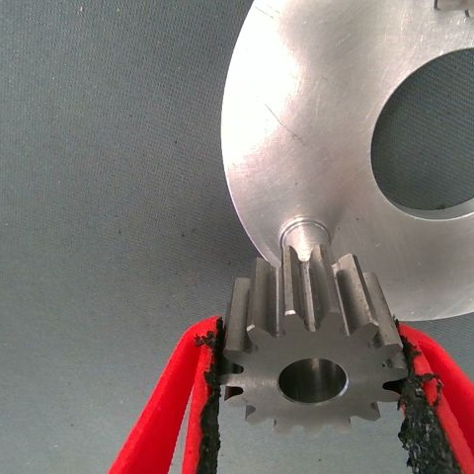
would the small silver gear located at (313, 343) be more than 8.8 cm across No.
distance camera the small silver gear located at (313, 343) I'd estimate 7.8 cm.
